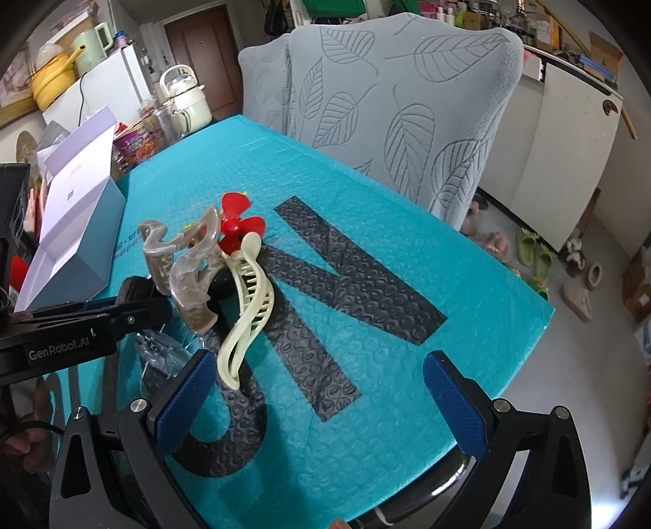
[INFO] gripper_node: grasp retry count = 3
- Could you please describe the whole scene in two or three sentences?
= A black gripper with blue pads reaches over a table covered in turquoise bubble-textured wrap with large dark lettering, where several hair clips lie together. A grey chair cover with a leaf pattern stands behind the table, and a box, jars and a kettle sit along the left and far side. In the background there are pale cabinets, a brown door and several pairs of shoes on the floor.
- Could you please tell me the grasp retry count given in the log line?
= The grasp retry count is 3.
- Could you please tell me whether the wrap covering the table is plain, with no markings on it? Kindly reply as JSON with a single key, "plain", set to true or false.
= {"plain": false}
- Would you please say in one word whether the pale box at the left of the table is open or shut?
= Open
- What's the distance from my viewpoint to the point at (188, 460)? Give it in centimetres. Digits only.
= 10.5
- What's the 3D distance the point at (385, 140) to the red propeller clip seen at (235, 228)? Give it in centimetres. Digits only.
= 25.9
- How far is the red propeller clip seen at (235, 228) from me, looking through this camera? Give it in centimetres. Digits only.
= 18.3
